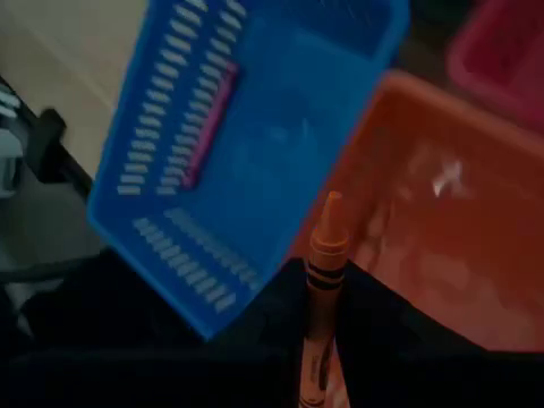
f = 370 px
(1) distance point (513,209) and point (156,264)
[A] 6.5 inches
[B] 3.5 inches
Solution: [A]
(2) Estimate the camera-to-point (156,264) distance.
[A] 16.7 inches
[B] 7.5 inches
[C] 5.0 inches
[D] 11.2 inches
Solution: [B]
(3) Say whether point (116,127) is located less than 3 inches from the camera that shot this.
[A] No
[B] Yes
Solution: [A]
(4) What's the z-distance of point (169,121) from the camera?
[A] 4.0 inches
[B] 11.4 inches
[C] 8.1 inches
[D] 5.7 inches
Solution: [C]
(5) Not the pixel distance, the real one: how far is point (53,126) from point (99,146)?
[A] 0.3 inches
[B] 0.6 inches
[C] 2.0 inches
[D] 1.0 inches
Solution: [C]
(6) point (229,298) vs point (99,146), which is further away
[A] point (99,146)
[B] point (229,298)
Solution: [A]
